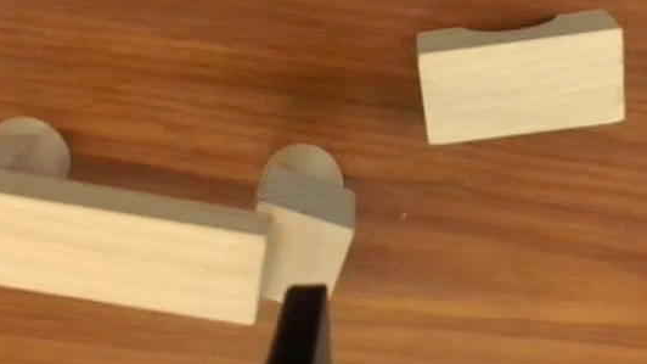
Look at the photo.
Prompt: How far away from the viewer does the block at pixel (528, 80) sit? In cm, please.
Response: About 27.8 cm.

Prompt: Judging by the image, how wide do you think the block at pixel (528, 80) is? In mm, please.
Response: Just about 33 mm.

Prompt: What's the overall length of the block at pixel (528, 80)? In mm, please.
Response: Around 63 mm long.

